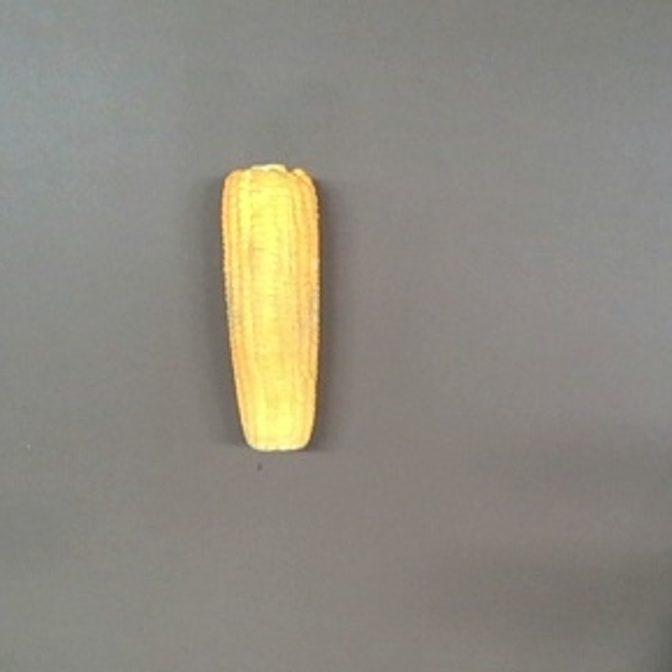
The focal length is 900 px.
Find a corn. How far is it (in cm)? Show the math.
Pixel: (272, 216)
Endpoints: (271, 165), (271, 450)
Apparent size = 450 − 165 = 285 px
True size ≈ 15.2 cm
Depth = focal length × true size / apparent size = 900 × 15.2 / 285 = 48.0 cm
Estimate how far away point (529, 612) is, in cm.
56.4
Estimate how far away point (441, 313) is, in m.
0.523
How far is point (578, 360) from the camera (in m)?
0.535
